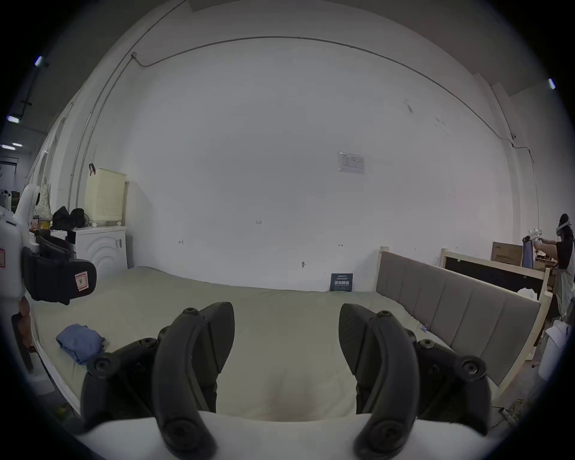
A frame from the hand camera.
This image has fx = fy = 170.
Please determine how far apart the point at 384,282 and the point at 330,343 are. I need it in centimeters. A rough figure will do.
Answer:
I get 69 centimeters.
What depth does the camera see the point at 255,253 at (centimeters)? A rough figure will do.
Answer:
Around 120 centimeters.
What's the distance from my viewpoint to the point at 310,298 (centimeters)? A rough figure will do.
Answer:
That's 102 centimeters.
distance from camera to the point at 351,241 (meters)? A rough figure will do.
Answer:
I'd say 1.21 meters.
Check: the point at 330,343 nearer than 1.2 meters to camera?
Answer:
Yes
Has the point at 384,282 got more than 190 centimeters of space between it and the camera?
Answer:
No
